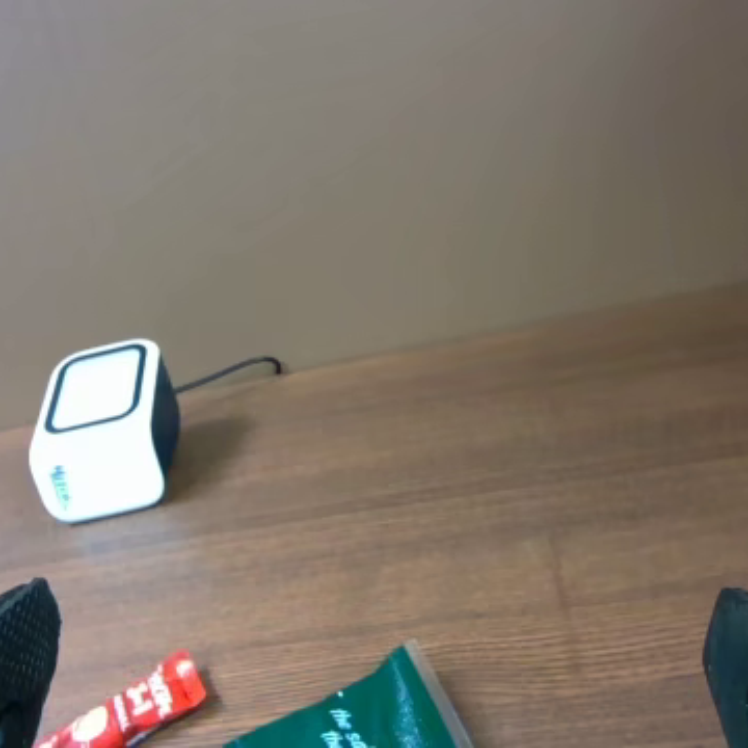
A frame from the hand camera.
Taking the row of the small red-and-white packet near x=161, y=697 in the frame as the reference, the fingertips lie above it.
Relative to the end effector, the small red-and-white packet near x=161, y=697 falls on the left.
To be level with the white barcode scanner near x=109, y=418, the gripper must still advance 34.2 cm.
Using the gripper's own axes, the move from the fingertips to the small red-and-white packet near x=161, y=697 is 10.4 cm left, 19.6 cm down and 14.8 cm forward.
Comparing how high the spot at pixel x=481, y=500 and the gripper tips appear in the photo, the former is higher.
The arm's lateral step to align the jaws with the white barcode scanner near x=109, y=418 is 19.4 cm left.
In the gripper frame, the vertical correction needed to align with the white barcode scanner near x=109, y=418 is 15.5 cm down.
